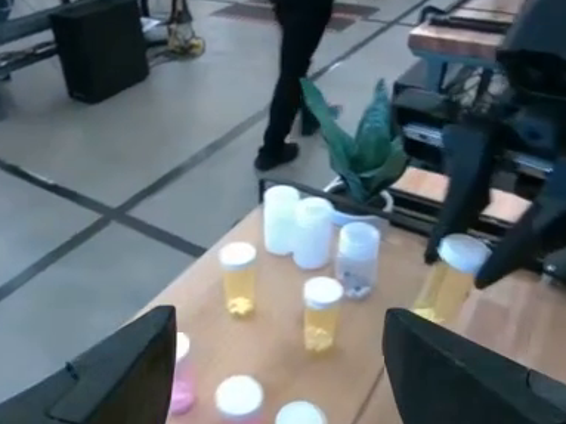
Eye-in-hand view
Side to side, the width of the cap near (237,390) is about 2.6 cm.
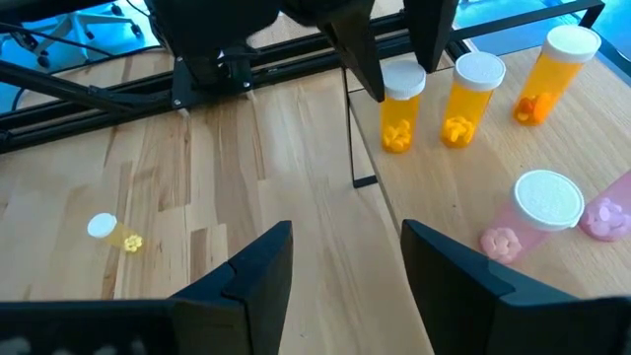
Side to side, the width of the yellow bottle near (570,47) is about 2.5 cm.
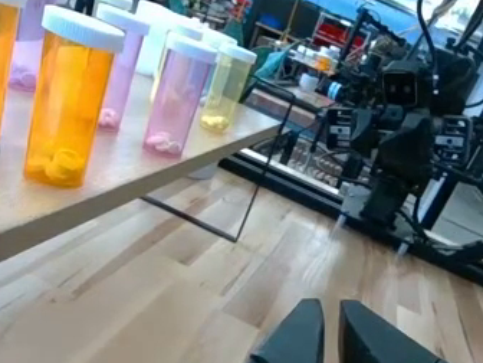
Side to side, the width of the pink bottle near (191,55) is about 2.1 cm.
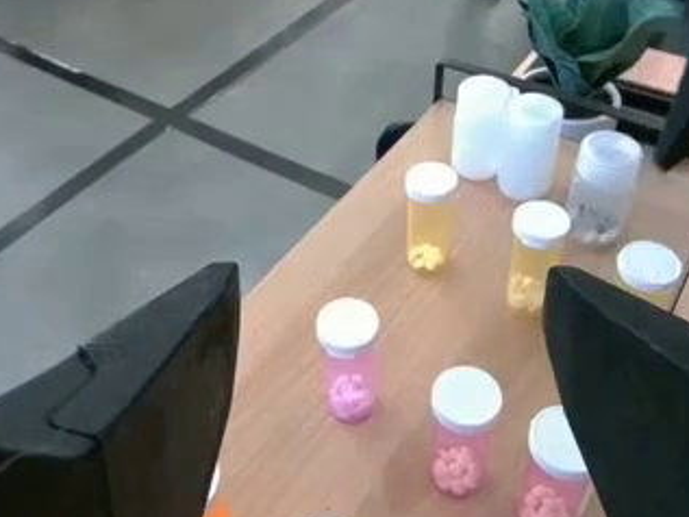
Side to side, the width of the white cap near (464,400) is about 2.6 cm.
